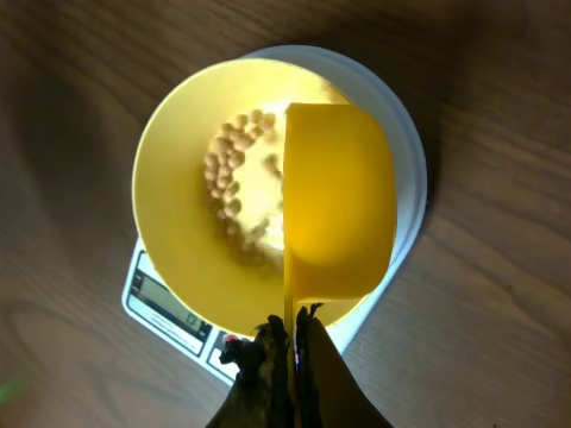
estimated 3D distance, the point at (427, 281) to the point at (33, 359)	14 inches.
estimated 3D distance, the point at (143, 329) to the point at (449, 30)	11 inches.
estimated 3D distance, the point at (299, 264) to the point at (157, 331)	9 inches.
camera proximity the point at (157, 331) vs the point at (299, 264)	The point at (299, 264).
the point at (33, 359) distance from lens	14 inches.
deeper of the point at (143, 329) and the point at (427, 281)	The point at (143, 329).
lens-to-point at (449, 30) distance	8 inches.
